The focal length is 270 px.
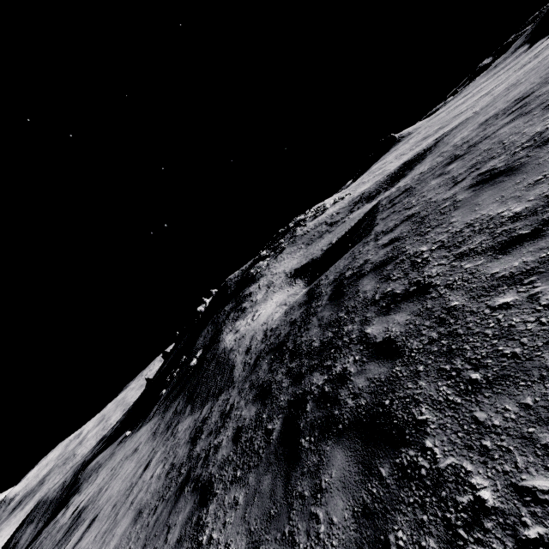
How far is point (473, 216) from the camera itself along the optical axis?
15.0 ft

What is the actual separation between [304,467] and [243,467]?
1.90 meters

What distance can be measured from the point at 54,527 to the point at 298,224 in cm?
3692

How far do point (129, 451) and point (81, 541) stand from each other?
9395 millimetres

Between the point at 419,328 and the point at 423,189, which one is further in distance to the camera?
the point at 423,189

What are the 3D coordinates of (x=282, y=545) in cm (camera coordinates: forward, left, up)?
(275, -8, -272)

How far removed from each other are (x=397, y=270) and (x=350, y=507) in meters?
3.98

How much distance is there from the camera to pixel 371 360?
3787 millimetres

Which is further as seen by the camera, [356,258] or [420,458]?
[356,258]

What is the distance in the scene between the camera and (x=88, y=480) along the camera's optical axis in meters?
22.7

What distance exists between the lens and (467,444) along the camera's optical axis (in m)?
2.00

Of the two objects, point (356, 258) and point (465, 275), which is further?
point (356, 258)

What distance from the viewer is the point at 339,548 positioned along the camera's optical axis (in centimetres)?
224

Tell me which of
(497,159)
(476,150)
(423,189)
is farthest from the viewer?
(423,189)

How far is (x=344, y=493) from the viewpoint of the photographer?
2.58 meters

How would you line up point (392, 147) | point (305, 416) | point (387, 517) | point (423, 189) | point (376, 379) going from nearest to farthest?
point (387, 517)
point (376, 379)
point (305, 416)
point (423, 189)
point (392, 147)

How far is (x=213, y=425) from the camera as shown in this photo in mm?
8227

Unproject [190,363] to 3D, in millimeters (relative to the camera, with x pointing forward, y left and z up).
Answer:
(27141, 8354, -8778)

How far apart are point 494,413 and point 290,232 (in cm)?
3762

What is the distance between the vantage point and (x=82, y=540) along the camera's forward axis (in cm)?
964

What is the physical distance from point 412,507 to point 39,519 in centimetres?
7708

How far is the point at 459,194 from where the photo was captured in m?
5.89

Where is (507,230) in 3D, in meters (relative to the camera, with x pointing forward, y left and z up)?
(3.53, -2.99, 0.57)
